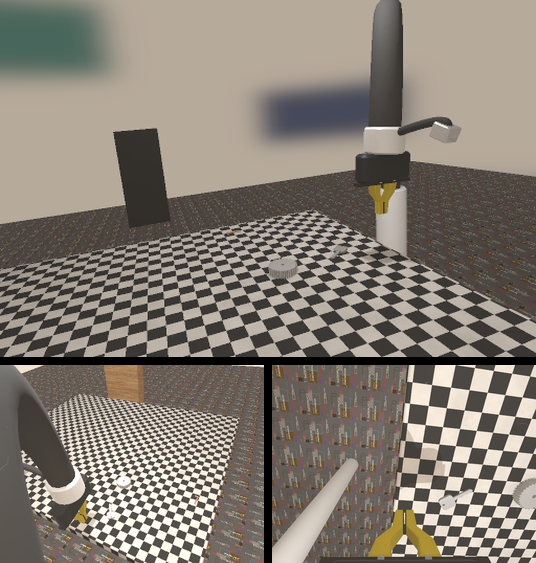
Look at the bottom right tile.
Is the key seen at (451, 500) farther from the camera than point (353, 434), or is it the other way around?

point (353, 434)

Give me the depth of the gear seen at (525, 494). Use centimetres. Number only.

23.8

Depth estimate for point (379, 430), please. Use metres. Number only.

0.983

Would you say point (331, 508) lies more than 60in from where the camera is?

No.

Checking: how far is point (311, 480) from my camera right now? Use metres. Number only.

1.085

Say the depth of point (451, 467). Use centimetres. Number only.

22.8

